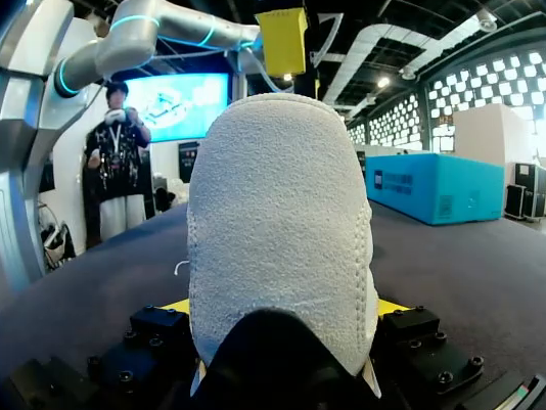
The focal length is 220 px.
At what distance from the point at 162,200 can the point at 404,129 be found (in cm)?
689.7

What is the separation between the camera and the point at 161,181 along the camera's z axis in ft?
10.331

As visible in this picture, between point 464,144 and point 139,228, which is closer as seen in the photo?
point 139,228

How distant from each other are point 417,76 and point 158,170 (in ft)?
24.023

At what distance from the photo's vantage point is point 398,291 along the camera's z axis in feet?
0.518

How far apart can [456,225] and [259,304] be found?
45.5cm

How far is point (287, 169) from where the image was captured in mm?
57

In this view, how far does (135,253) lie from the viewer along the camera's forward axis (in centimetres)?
27.4

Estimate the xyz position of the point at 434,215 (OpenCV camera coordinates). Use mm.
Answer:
(308, 15, 329)

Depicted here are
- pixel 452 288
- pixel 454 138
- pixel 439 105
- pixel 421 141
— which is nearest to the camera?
pixel 452 288

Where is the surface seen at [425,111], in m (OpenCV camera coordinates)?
(4.551, -2.929, 4.872)

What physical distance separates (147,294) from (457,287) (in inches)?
11.87

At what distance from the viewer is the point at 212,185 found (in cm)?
6.2

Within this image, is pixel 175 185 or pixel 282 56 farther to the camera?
pixel 175 185

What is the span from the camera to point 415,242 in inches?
10.46

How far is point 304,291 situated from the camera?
0.177ft

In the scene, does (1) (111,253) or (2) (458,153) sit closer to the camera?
(1) (111,253)

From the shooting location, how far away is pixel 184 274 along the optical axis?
0.214m

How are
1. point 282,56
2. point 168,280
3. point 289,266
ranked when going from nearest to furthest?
1. point 289,266
2. point 282,56
3. point 168,280

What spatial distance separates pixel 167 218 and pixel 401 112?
295.59 inches

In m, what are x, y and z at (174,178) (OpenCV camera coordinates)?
(-1.963, -0.545, 3.950)

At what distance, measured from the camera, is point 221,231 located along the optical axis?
0.060 meters

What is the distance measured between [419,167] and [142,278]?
506 millimetres
